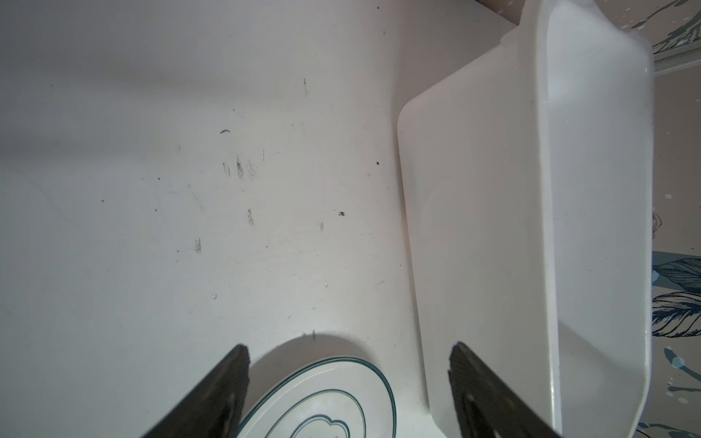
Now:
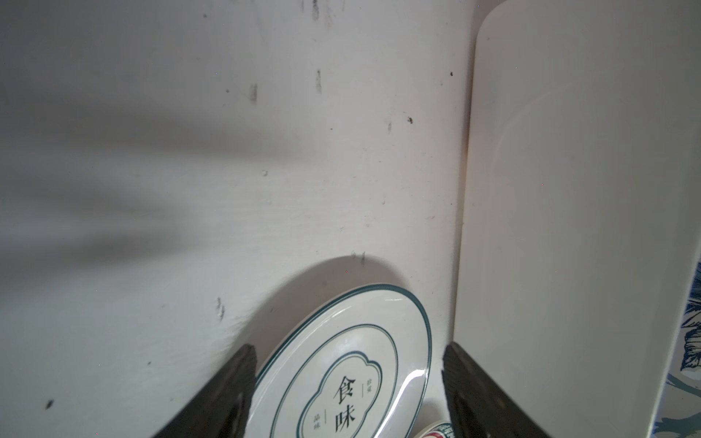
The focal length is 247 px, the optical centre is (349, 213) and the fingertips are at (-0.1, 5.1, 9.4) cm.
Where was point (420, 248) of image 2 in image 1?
[373, 312]
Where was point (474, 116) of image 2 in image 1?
[406, 189]
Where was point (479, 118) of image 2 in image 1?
[409, 193]
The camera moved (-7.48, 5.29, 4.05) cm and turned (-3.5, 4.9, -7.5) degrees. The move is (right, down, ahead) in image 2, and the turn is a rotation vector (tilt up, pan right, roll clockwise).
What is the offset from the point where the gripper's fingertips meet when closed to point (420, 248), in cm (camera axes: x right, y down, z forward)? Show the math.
Same point in image 1: (373, 312)
Lens distortion: small
With the camera's turn undone = (373, 312) rotated by (3.5, -4.9, 7.5) degrees = (340, 296)
Disparity in x = 340 - 420 = -80 px
Pixels from centre = 340 - 349 = -9 px
Depth = (focal length × move right - pixels from centre × move ahead) / disparity = (247 × (-7.48) - (-9) × 4.05) / (-80) = (-1847.56 - (-36.45)) / (-80) = -1811.11 / (-80) = 22.6 cm
Right of the camera ≈ 6.5 cm
Down from the camera ≈ 3.0 cm
Offset = (right, down, depth) - fingertips = (6.5, 3.0, 22.6) - (-0.1, 5.1, 9.4) = (6.6, -2.1, 13.2) cm
Would closing now pinch that exact spot? no
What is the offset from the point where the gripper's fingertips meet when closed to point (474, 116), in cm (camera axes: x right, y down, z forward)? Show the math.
Same point in image 1: (406, 189)
Lens distortion: small
With the camera's turn undone = (406, 189) rotated by (3.5, -4.9, 7.5) degrees = (388, 180)
Disparity in x = 388 - 474 = -86 px
Pixels from centre = 388 - 349 = 39 px
Depth = (focal length × move right - pixels from centre × move ahead) / disparity = (247 × (-7.48) - 39 × 4.05) / (-86) = (-1847.56 - 157.95) / (-86) = -2005.51 / (-86) = 23.3 cm
Right of the camera ≈ 11.8 cm
Down from the camera ≈ -8.6 cm
Offset = (right, down, depth) - fingertips = (11.8, -8.6, 23.3) - (-0.1, 5.1, 9.4) = (11.9, -13.7, 13.9) cm
Would closing now pinch that exact spot? no
